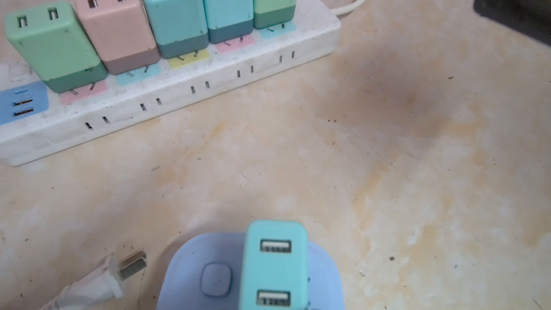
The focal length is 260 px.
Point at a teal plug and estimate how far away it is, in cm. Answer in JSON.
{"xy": [273, 302], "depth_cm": 9.5}
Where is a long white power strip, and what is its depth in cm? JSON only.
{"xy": [94, 110], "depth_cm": 19.7}
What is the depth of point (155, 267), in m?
0.173
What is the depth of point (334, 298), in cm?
13.9
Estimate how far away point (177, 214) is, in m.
0.189
